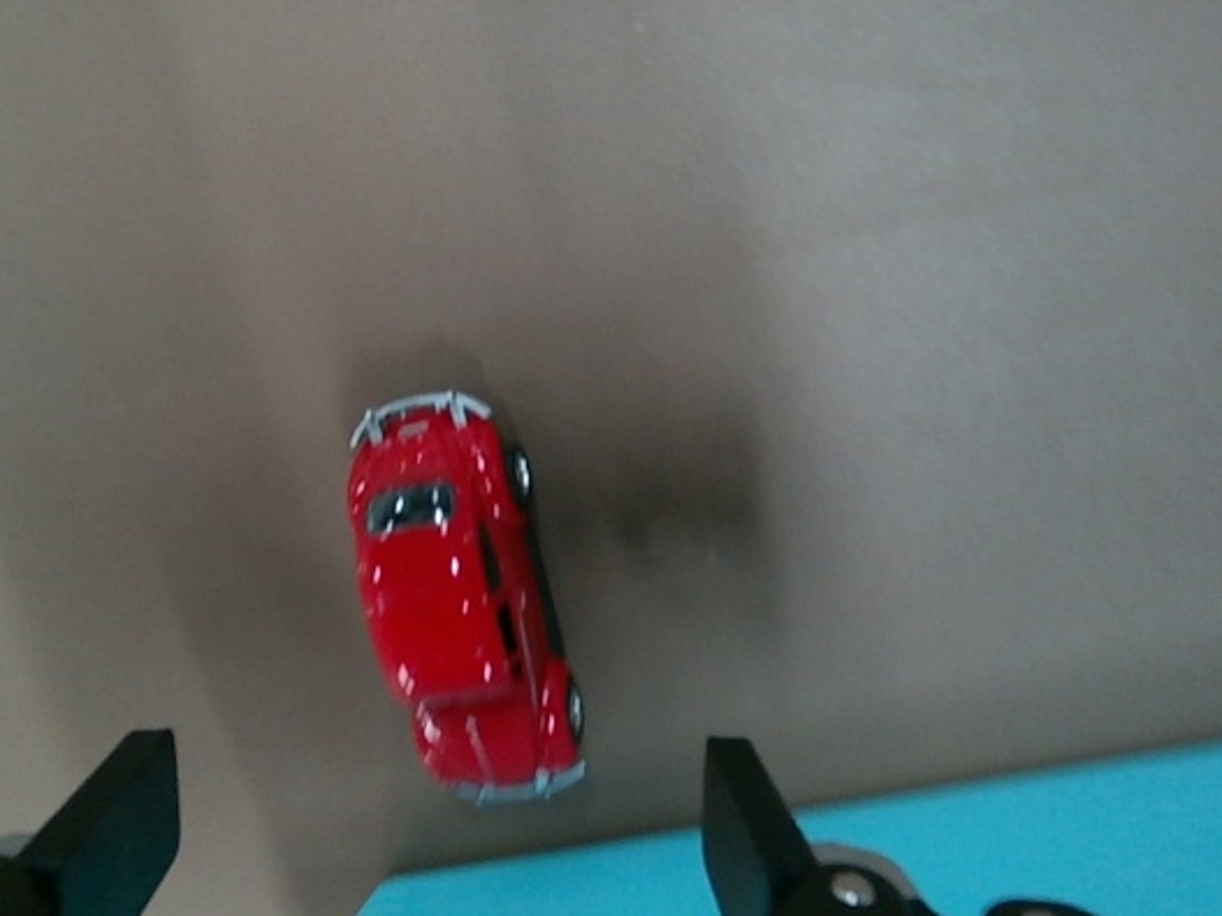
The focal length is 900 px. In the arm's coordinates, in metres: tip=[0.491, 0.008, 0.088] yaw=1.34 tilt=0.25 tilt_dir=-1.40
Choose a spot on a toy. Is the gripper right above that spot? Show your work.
Toy: pixel (453, 590)
Going straight down, the gripper lands at: (520, 618)
Gap right in the picture: about -0.014 m
Gap up in the picture: about 0.010 m
Picture right, in the arm's axes = (cos(yaw), sin(yaw)) = (cos(1.34), sin(1.34)) = (0.229, 0.973)
Picture up, in the arm's axes = (-sin(yaw), cos(yaw)) = (-0.973, 0.229)
Move = gap right * picture right + gap up * picture up = -0.014 * (0.229, 0.973) + 0.010 * (-0.973, 0.229) = (-0.013, -0.011) m
Target = tip + move = (0.491, 0.008) + (-0.013, -0.011) = (0.478, -0.003) m
Length of the move = sqrt((-0.013)^2 + (-0.011)^2) = 0.017 m
Lined up (within 0.02 m)? 0.017 < 0.02, so yes
